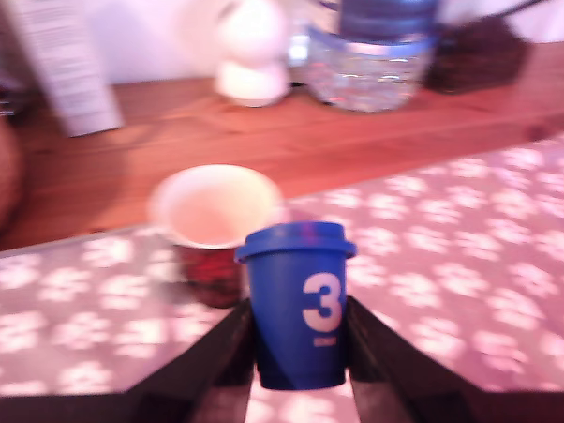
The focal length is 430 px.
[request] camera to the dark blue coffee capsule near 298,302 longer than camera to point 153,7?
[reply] no
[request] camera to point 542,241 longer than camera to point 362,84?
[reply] no
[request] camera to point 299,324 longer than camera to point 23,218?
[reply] no
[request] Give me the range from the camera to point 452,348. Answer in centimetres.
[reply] 29.1 cm
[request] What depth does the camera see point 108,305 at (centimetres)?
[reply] 30.6 cm
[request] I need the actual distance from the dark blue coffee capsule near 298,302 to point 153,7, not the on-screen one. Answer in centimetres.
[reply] 49.1 cm
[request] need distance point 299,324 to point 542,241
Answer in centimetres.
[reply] 33.6 cm
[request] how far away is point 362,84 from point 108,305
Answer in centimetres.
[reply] 34.7 cm
